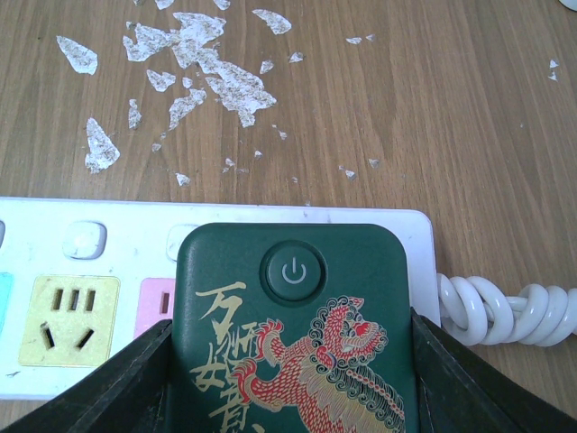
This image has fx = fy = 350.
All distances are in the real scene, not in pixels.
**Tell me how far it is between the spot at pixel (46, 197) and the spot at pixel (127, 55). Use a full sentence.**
Taking depth into account, the spot at pixel (46, 197) and the spot at pixel (127, 55) are 96 mm apart.

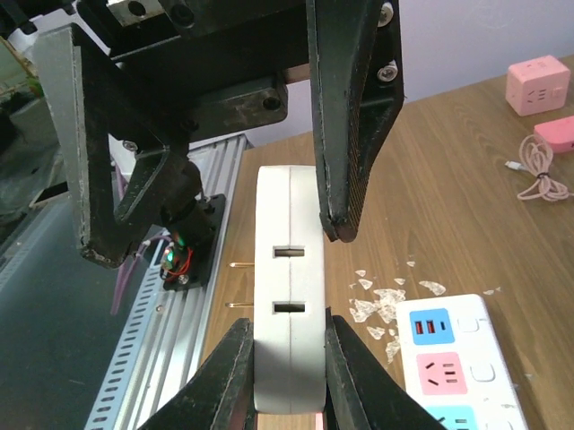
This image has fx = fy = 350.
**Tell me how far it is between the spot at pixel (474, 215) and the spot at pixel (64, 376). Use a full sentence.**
Taking depth into account, the spot at pixel (474, 215) and the spot at pixel (64, 376) are 563 mm apart.

